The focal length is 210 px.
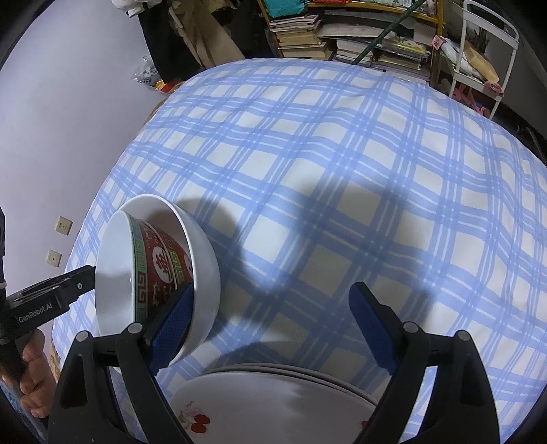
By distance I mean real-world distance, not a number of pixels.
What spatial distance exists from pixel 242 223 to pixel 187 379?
156 mm

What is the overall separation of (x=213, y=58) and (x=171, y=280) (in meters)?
1.040

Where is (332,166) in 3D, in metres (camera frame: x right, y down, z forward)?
(0.049, -0.049, 0.165)

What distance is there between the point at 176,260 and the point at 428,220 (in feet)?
0.618

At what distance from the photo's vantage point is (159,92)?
0.855 metres

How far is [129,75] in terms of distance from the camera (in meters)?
0.655

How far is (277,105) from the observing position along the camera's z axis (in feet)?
0.713

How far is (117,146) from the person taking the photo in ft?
2.696

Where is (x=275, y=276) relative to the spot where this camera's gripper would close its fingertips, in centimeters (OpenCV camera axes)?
(0.1, 0.0, 2.2)

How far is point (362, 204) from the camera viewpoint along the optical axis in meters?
0.150

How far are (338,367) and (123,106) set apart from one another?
1230 millimetres

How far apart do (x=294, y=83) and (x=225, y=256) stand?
0.225m

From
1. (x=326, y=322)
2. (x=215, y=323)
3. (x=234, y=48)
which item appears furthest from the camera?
(x=234, y=48)

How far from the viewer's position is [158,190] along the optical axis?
0.224 m

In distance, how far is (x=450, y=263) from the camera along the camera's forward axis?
11.1 centimetres

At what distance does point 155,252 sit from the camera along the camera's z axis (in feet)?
0.371

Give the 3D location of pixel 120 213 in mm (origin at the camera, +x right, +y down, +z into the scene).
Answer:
(-110, -9, 124)

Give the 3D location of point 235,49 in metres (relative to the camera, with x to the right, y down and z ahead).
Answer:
(-0.160, -0.769, 0.662)

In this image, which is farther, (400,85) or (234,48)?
(234,48)

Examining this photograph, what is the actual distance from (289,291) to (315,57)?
3.074ft

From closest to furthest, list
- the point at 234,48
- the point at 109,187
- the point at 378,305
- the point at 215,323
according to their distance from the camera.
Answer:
the point at 378,305
the point at 215,323
the point at 109,187
the point at 234,48

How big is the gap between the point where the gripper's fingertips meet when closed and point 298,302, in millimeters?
27

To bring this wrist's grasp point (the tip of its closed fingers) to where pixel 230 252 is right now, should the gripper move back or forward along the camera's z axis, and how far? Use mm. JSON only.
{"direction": "forward", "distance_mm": 38}

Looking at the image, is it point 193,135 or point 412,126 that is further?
point 193,135

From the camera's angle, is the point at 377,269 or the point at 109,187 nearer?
the point at 377,269

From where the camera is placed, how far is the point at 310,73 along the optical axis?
22.6cm

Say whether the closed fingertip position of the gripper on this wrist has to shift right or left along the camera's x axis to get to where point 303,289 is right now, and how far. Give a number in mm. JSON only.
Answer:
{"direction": "right", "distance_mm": 21}
